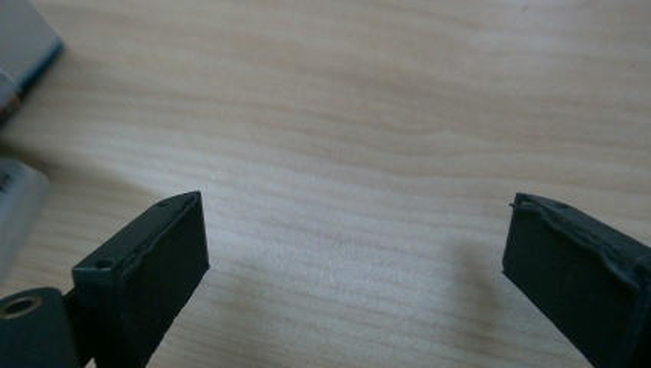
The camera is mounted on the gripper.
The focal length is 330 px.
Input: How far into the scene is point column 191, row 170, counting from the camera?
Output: It's 13.0 cm away.
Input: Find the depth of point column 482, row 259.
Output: The camera is 11.0 cm from point column 482, row 259.
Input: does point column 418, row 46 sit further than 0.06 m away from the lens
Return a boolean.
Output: true
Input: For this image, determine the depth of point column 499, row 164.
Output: Around 12.4 cm.
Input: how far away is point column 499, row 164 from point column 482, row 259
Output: 3.8 cm or so.
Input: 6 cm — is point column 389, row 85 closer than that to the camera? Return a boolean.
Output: false
